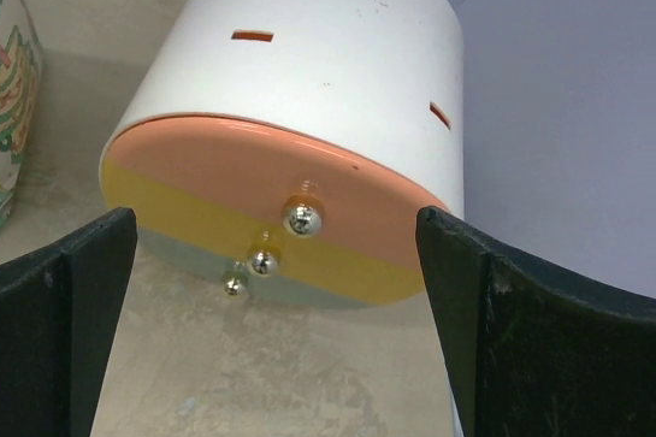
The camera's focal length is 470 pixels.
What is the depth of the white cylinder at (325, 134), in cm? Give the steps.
True size ≈ 19.3 cm
Opposite edges: (163, 46), (463, 209)
Size in the image = √((463 - 163)² + (209 - 46)²) = 341 px
Distance = focal length · true size / size in the image = 470 · 19.3 / 341 = 26.6 cm
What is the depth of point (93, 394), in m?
0.117
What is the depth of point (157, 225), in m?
0.321
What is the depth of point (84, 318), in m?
0.111
